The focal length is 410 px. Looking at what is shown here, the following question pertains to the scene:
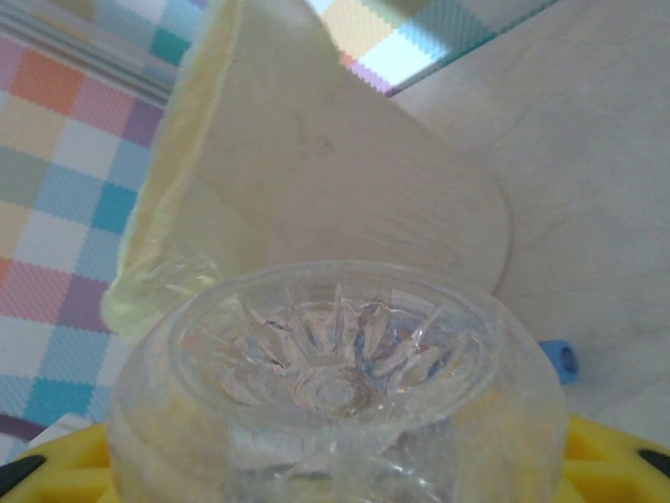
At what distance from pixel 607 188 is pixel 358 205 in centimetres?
21.3

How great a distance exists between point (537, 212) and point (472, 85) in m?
0.210

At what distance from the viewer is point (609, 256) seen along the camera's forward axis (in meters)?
0.317

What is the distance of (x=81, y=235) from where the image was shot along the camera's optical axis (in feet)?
2.319

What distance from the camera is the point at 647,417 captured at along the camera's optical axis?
0.882ft

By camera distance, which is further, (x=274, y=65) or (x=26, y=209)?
(x=26, y=209)

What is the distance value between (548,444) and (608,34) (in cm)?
44.2

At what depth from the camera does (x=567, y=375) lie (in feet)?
0.929

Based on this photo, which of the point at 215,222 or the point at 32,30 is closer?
the point at 215,222

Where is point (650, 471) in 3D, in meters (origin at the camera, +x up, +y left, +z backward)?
(-0.030, -0.045, -0.057)

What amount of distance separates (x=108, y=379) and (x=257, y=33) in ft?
2.235

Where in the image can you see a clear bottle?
(335, 367)

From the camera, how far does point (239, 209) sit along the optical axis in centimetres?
24.4

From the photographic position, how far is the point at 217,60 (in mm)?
406

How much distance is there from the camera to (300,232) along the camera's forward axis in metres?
0.272

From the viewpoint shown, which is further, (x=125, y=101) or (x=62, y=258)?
(x=125, y=101)

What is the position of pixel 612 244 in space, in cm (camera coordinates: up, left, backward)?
(0.6, -22.0, -31.7)

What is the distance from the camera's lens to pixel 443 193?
334 mm
